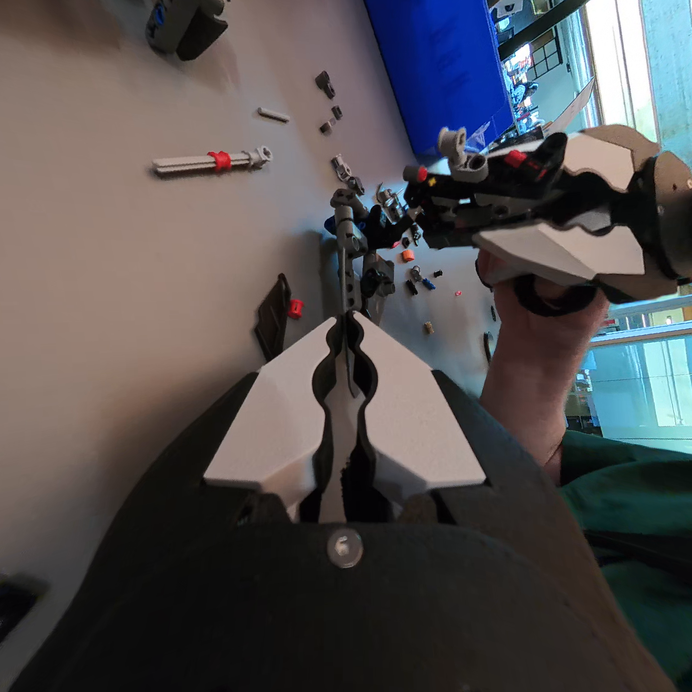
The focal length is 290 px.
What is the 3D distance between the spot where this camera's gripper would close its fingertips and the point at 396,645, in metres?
0.126

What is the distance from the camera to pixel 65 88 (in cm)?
9.3

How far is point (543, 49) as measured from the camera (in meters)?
4.515

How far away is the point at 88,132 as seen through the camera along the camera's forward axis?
9.5 cm

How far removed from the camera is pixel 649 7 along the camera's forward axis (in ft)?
12.096

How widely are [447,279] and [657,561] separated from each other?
0.318 m

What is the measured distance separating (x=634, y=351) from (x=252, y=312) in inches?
193.82

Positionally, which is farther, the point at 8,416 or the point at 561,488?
the point at 561,488

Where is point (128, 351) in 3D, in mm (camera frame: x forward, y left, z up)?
(94, 70, -2)

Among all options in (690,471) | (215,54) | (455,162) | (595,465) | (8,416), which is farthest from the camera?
(595,465)

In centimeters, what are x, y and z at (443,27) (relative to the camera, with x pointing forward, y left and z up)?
(29.3, -9.8, 32.1)

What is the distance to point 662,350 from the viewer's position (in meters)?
3.417

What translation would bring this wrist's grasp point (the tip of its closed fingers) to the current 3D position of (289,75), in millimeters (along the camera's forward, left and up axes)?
(37, 37, 160)

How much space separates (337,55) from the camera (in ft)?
0.805

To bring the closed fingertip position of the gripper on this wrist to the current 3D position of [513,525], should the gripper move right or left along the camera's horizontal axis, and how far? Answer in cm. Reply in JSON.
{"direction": "right", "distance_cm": 3.2}

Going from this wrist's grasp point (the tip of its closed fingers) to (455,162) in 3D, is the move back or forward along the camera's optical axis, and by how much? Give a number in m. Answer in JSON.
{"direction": "back", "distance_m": 0.035}

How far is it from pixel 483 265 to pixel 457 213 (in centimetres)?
11.3

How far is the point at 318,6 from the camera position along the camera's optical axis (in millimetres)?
235

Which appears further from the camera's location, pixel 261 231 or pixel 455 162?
pixel 261 231

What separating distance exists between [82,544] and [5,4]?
0.511 ft

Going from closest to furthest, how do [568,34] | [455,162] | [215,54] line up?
[455,162]
[215,54]
[568,34]

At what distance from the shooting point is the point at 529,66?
14.759 feet

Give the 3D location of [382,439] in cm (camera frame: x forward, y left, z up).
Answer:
(7.2, -0.9, -2.3)

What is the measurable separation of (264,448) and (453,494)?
0.044m

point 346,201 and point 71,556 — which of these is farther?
point 346,201

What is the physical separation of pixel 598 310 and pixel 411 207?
0.523ft

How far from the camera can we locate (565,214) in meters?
0.172
